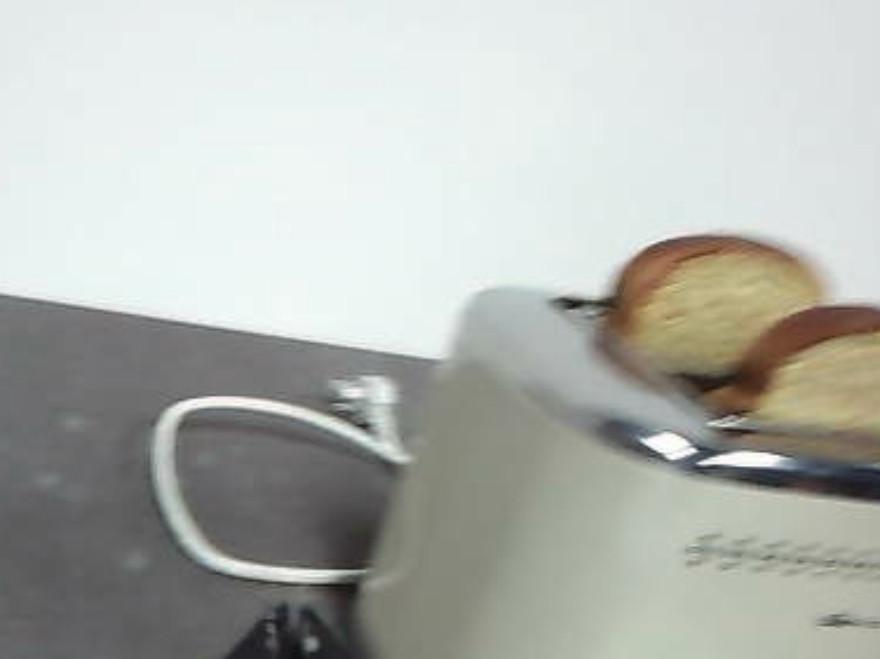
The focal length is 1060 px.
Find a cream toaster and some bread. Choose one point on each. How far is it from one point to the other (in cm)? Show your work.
Cream toaster: at (665, 615), depth: about 36.1 cm
Bread: at (864, 369), depth: about 37.3 cm
Difference in the image plane: about 11.1 cm
Depth difference = 37.3 - 36.1 = 1.2 cm
Distance = sqrt(difference in the image plane^2 + depth difference^2) = sqrt(11.1^2 + 1.2^2) = 11.2 cm
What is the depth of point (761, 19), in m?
0.828
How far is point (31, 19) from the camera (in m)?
0.712
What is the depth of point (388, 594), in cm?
45.5
